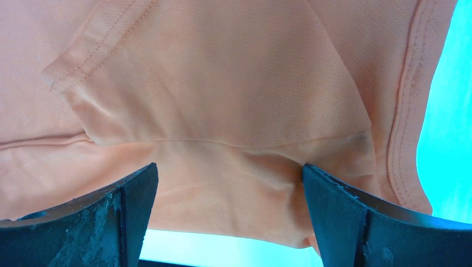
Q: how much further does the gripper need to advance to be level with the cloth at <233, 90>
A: 23 millimeters forward.
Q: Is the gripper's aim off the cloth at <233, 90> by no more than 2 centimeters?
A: No
